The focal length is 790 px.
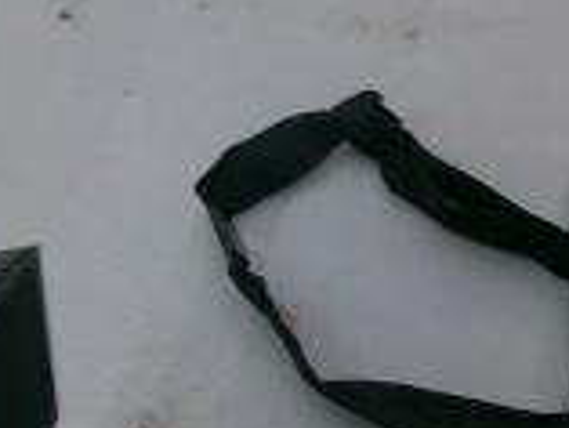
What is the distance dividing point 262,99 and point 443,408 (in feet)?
0.35

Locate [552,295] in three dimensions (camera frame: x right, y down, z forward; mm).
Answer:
(65, 20, 189)

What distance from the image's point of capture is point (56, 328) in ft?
0.73

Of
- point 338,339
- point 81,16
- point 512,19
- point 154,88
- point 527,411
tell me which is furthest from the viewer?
point 81,16

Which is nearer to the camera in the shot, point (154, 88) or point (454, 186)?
point (454, 186)

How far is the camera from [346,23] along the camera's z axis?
239 mm

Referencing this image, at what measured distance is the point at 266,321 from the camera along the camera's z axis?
0.680 feet

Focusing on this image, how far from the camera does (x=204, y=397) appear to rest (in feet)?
0.67

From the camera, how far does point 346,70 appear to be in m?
0.23

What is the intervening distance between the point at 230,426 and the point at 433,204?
7.6cm

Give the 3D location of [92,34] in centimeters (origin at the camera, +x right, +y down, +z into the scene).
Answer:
(-6.4, -5.9, 26.6)

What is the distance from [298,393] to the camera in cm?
19.7

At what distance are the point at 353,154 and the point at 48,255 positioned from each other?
9.4 cm

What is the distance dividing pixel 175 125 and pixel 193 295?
0.06m

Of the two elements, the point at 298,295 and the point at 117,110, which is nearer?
the point at 298,295

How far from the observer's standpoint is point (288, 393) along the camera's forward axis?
19.7 cm

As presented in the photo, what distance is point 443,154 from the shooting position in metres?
0.21

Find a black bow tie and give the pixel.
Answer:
[556, 411]
